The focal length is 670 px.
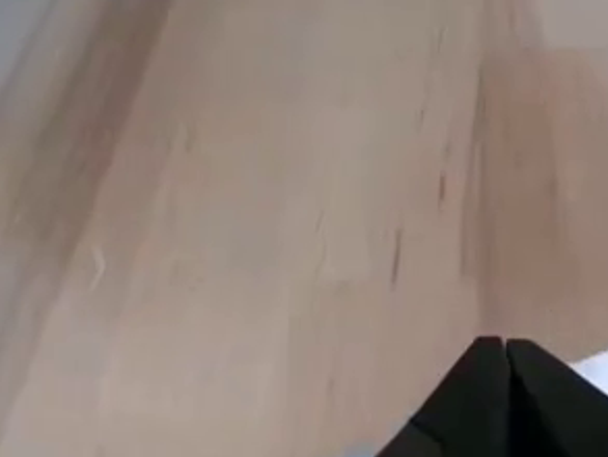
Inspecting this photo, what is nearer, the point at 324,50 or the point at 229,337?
the point at 229,337

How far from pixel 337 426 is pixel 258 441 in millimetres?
18

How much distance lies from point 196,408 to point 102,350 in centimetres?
3.2

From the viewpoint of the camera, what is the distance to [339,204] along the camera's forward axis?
0.594 feet

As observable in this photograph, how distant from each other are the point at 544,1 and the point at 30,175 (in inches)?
6.52

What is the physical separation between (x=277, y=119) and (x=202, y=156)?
24 millimetres

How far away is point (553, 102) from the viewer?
177mm

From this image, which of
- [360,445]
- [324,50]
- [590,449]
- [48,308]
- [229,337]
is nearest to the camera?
[590,449]

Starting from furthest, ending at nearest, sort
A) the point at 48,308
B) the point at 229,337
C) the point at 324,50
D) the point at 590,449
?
the point at 324,50 > the point at 48,308 > the point at 229,337 > the point at 590,449

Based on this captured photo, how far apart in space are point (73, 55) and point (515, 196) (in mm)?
165

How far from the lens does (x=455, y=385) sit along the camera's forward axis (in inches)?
3.25

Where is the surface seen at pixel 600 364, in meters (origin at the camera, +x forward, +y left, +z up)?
(0.132, -0.062, -0.029)

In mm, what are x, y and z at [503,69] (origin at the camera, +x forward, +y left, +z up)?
(189, -57, 46)

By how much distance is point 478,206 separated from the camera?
0.546 ft

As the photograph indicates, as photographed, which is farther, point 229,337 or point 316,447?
point 229,337

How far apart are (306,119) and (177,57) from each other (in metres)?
0.059

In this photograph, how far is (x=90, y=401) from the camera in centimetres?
17.3

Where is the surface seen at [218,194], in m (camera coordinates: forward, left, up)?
(0.197, 0.022, 0.009)

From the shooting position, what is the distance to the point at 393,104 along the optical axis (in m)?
0.195

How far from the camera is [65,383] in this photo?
0.179 m

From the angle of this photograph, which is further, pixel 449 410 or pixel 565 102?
pixel 565 102

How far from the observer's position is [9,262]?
20.8 centimetres

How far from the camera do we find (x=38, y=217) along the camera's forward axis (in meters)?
0.214
